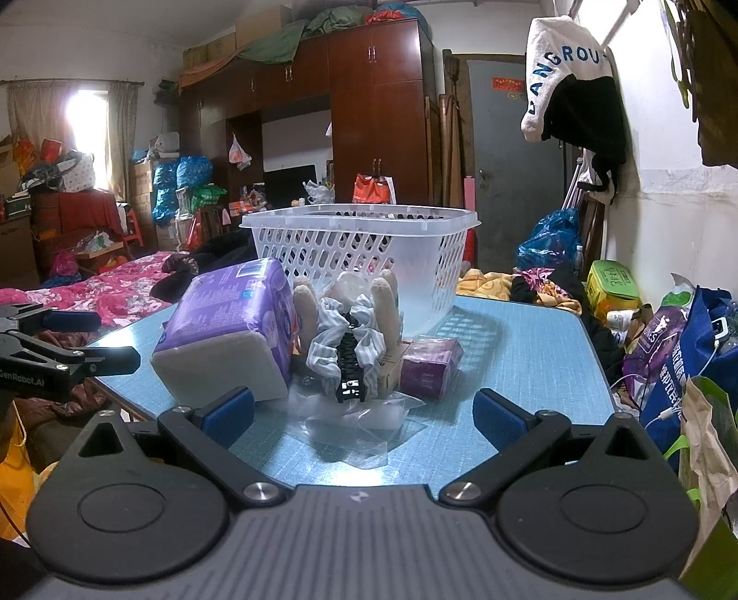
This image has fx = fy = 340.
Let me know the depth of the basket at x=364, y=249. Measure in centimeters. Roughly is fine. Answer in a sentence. Measured from the camera, the basket at x=364, y=249 is 36 cm away.
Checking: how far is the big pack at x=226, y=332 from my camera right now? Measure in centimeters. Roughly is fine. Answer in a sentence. In camera coordinates, the big pack at x=226, y=332 has a depth of 22 cm.
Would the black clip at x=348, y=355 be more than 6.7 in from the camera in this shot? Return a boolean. True
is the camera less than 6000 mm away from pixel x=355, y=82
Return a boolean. True
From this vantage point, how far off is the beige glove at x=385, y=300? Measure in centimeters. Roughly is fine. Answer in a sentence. The beige glove at x=385, y=300 has a depth from the camera of 29 cm.
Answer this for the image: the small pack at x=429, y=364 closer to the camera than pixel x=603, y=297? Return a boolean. True
